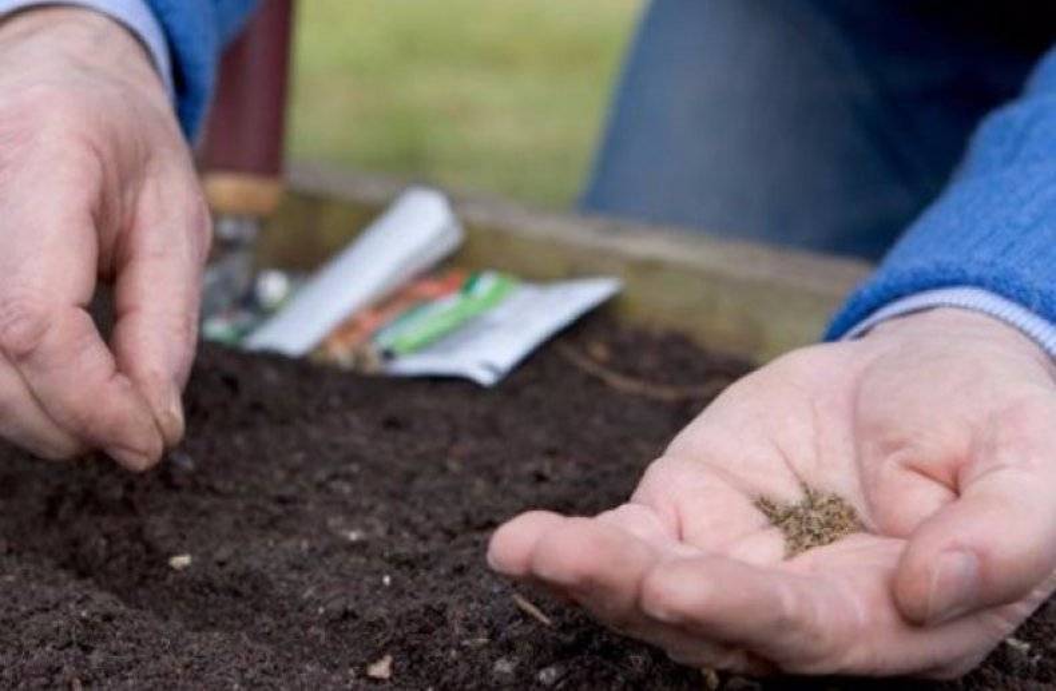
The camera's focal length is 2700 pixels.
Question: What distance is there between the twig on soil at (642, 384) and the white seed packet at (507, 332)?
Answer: As the crow flies, the twig on soil at (642, 384) to the white seed packet at (507, 332) is 0.09 m.

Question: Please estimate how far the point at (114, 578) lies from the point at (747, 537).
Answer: Straight-line distance, the point at (114, 578) to the point at (747, 537): 0.32 m.

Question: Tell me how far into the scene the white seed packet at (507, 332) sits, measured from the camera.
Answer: The distance between the camera and the white seed packet at (507, 332) comes out to 1.64 m.

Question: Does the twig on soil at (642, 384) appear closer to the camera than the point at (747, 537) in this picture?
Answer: No.

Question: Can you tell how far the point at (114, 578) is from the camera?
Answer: The scene depth at the point at (114, 578) is 1.27 m.

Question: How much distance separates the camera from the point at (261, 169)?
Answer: Along the camera's viewing axis, the point at (261, 169) is 1.71 m out.

